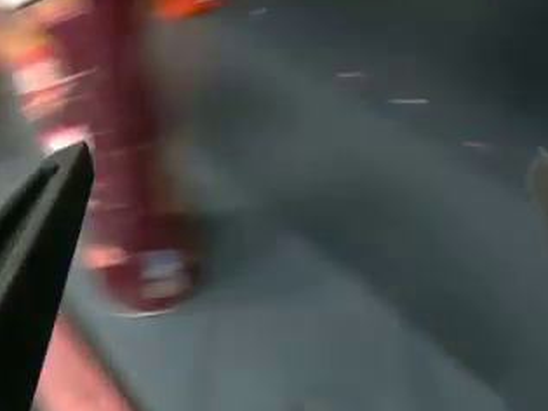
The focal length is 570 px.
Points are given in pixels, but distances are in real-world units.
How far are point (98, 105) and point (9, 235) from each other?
0.476 feet

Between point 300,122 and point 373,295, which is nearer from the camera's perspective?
point 373,295

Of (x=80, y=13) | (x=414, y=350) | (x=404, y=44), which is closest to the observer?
(x=80, y=13)

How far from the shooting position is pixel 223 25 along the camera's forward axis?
0.545m

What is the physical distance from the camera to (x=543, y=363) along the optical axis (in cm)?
31.3

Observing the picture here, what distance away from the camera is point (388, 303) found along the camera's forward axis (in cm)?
34.0

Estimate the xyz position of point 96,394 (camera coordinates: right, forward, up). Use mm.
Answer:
(-93, 302, -98)

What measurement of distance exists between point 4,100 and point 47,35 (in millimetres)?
297

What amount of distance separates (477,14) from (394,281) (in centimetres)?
17.7

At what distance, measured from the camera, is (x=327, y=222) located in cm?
38.7

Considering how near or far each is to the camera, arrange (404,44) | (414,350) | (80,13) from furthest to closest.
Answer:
(404,44), (414,350), (80,13)

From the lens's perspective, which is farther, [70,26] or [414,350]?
[414,350]

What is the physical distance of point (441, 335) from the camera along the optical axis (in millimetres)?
325

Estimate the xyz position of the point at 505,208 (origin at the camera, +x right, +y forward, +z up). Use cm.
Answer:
(16.3, 40.2, -0.2)

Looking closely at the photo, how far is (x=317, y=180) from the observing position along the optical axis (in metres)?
0.414

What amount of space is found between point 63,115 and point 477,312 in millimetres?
251

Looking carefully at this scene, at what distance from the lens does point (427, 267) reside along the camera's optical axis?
0.360 meters

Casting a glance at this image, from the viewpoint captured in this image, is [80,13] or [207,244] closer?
[80,13]

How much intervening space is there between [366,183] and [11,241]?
0.337m

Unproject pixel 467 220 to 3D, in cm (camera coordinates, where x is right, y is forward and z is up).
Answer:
(13.2, 39.2, -1.0)

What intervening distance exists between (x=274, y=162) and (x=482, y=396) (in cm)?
21.3

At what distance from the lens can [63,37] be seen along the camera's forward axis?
0.685ft

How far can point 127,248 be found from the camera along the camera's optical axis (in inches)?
11.72
